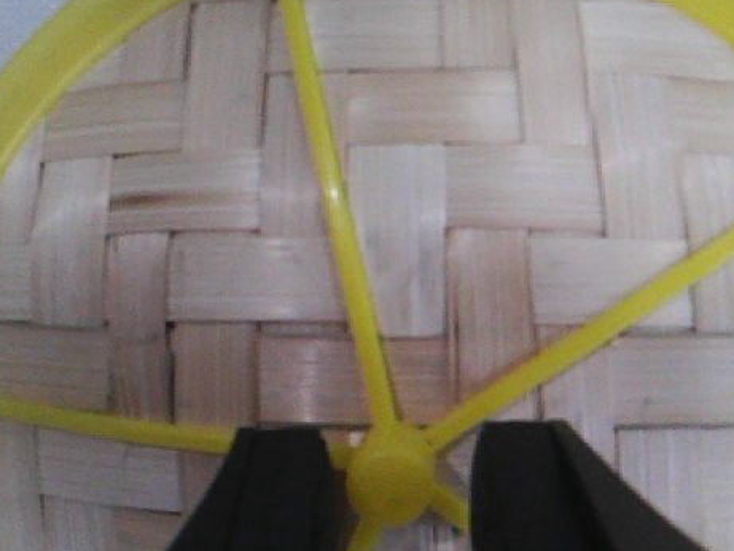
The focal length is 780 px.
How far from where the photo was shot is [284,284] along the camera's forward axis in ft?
0.460

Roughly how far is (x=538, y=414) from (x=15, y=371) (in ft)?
0.332

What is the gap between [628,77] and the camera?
0.143 m

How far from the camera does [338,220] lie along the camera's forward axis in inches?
5.51

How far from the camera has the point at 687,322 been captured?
0.136m

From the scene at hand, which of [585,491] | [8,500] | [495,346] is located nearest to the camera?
[585,491]

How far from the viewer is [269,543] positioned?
0.087m

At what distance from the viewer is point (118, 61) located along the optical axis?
15.7 cm

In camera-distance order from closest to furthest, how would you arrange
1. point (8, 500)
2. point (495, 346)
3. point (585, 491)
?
point (585, 491)
point (495, 346)
point (8, 500)

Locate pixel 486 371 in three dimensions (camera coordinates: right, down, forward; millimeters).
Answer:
(21, 17, 135)

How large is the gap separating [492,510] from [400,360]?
43 millimetres

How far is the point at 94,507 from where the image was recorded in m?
0.152

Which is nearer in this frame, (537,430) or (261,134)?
(537,430)

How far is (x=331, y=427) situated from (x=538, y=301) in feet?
0.138

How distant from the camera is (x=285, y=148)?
14.5 centimetres

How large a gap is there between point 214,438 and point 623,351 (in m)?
0.074

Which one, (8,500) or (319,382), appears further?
(8,500)

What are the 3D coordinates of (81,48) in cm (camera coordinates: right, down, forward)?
(-5.7, -4.5, 15.9)

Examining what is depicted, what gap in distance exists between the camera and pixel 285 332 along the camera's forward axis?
13.9cm

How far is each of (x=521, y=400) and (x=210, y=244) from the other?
0.205 ft

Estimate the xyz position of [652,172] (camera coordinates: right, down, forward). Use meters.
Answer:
(0.051, -0.018, 0.140)

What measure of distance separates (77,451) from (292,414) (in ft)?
0.147

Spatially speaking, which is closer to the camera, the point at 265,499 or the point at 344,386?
the point at 265,499
